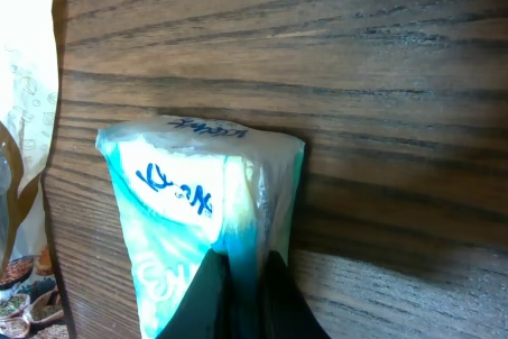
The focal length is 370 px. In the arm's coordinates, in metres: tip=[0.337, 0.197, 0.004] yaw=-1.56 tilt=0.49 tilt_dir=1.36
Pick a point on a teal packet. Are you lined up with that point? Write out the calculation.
Teal packet: at (181, 204)
Going straight down, the gripper lands at: (255, 268)
Error right in the image ≈ -0.018 m
Error up in the image ≈ 0.017 m
Image right, in the arm's axes = (cos(yaw), sin(yaw)) = (cos(-1.56), sin(-1.56)) = (0.011, -1.000)
Image up, in the arm's axes = (-sin(yaw), cos(yaw)) = (1.000, 0.011)
Move = error right * image right + error up * image up = -0.018 * (0.011, -1.000) + 0.017 * (1.000, 0.011) = (0.017, 0.018) m
Target = tip + move = (0.337, 0.197) + (0.017, 0.018) = (0.354, 0.215) m
Length of the move = sqrt(0.017^2 + 0.018^2) = 0.025 m
Lined up (within 0.02 m)? 0.025 >= 0.02, so no
